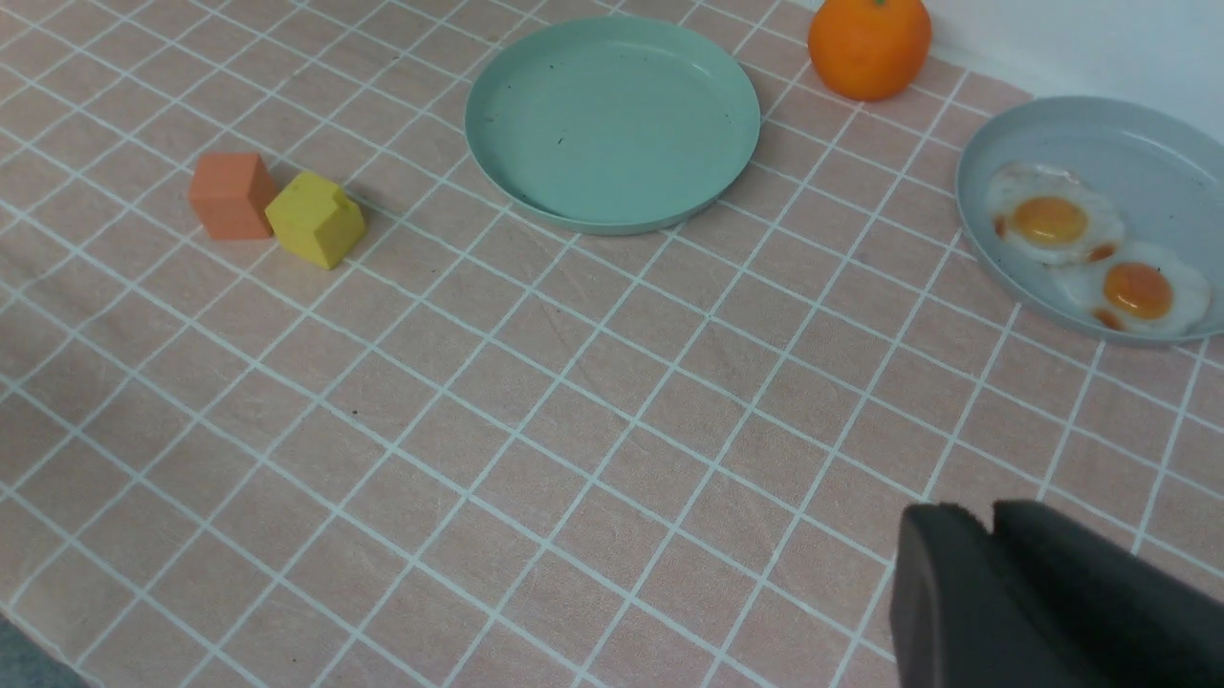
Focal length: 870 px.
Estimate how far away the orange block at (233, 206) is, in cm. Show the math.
True size ≈ 5.0 cm
Opposite edges: (233, 153), (233, 239)
Apparent size = 239 - 153 = 86 px
Depth = focal length × true size / apparent size = 870 × 5.0 / 86 = 50.6 cm
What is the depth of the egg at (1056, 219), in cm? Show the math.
True size ≈ 8.5 cm
Opposite edges: (992, 178), (1107, 251)
Apparent size = √((1107 - 992)² + (251 - 178)²) = 136 px
Depth = focal length × true size / apparent size = 870 × 8.5 / 136 = 54.4 cm
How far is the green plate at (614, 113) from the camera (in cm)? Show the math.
True size ≈ 19.0 cm
Opposite edges: (466, 125), (759, 125)
Apparent size = 759 - 466 = 293 px
Depth = focal length × true size / apparent size = 870 × 19.0 / 293 = 56.4 cm
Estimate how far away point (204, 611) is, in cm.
40.6
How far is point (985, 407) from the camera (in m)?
0.464
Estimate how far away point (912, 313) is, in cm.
49.7
